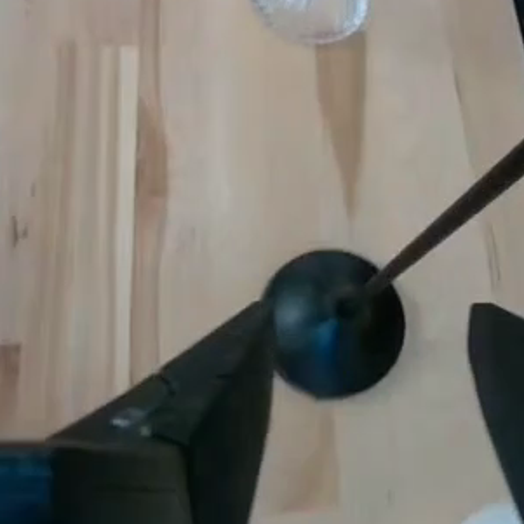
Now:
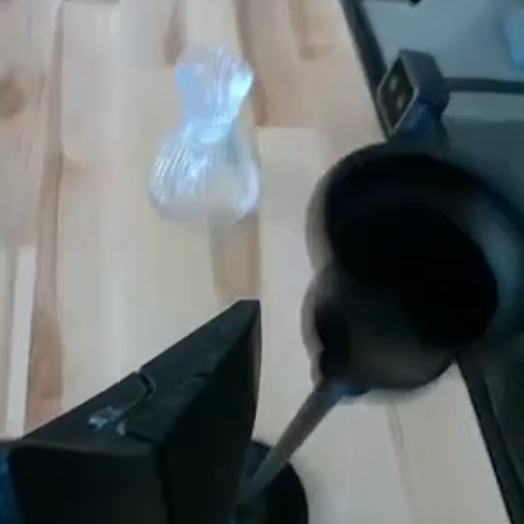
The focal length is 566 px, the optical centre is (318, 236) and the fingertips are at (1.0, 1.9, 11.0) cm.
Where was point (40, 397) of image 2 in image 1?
[148, 194]
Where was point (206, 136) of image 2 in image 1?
out of view
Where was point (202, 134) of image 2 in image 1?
out of view
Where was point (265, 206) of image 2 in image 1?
[373, 27]
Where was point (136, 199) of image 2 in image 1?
[240, 4]
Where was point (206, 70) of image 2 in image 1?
out of view
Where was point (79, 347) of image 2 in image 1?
[183, 152]
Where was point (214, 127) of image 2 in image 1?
out of view
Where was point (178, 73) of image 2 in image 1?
out of view
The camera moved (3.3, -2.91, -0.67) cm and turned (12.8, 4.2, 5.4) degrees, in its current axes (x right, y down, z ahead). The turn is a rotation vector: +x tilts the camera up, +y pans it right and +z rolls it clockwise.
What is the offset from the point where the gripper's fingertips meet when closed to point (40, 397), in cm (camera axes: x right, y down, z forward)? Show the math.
Match in image 1: (148, 194)
Lens distortion: small
Corrected for the turn = (148, 194) rotated by (-12.8, -4.2, -5.4) degrees = (102, 341)
Shift in x = 102 - 40 = 62 px
Pixels from centre = 102 - 318 = -216 px
Depth = (focal length * move right - pixels from centre * move ahead) / shift = (566 * 3.3 - (-216) * (-0.67)) / 62 = (1867.8 - 144.72) / 62 = 1723.08 / 62 = 27.8 cm
Right of the camera: about -13.7 cm
Down from the camera: about 8.0 cm
Offset = (right, down, depth) - fingertips = (-13.7, 8.0, 27.8) - (1.0, 1.9, 11.0) = (-14.7, 6.1, 16.8) cm
Between the fingers? no
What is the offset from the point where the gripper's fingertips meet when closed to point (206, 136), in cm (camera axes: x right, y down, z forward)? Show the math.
Match in image 1: out of view, so can't triangulate
Depth: about 31.1 cm
Right of the camera = (x - centre x) * depth / focal length = (206 - 318) * 31.1 / 566 = -6.2 cm
Down from the camera = (y - centre y) * depth / focal length = (136 - 236) * 31.1 / 566 = -5.5 cm
Offset = (right, down, depth) - fingertips = (-6.2, -5.5, 31.1) - (1.0, 1.9, 11.0) = (-7.2, -7.4, 20.1) cm
Between the fingers? no
